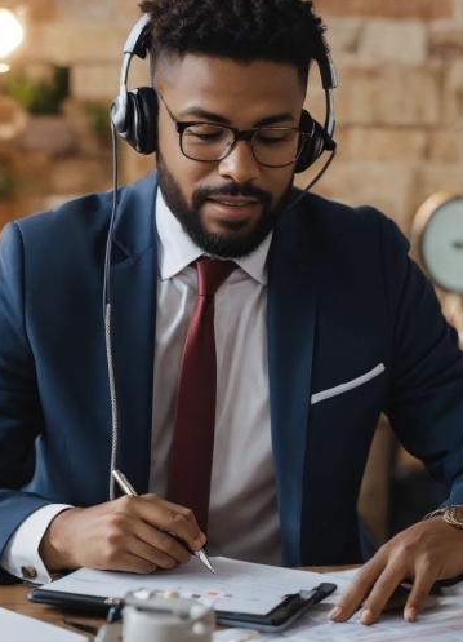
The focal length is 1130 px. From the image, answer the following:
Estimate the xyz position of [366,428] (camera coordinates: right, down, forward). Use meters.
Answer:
(0.19, 0.15, 1.60)

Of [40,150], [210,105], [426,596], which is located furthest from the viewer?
[40,150]

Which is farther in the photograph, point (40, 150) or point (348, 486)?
point (40, 150)

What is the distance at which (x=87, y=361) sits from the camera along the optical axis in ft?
4.99

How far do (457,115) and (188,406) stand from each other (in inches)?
68.8

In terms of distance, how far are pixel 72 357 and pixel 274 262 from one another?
323 mm

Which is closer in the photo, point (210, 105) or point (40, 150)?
point (210, 105)

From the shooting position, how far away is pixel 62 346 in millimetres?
1518

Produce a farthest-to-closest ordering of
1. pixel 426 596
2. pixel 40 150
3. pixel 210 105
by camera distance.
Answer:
pixel 40 150 > pixel 210 105 > pixel 426 596

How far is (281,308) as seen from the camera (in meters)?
1.59

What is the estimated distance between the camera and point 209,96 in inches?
59.6

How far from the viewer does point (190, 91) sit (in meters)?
1.53

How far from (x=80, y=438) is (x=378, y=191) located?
66.0 inches

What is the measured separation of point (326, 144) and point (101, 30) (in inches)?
61.6

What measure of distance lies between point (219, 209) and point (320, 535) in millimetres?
467

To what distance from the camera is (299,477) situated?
60.1 inches

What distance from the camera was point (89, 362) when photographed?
1.52m

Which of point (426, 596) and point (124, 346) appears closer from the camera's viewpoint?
point (426, 596)

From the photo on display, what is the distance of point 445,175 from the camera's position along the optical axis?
9.89 ft

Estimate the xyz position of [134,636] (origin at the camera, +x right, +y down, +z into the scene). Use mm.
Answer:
(-74, 241, 878)

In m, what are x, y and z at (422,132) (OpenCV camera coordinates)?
(0.51, -0.50, 3.01)

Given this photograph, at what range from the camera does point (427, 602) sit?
120cm

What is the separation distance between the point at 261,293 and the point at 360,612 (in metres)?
0.61
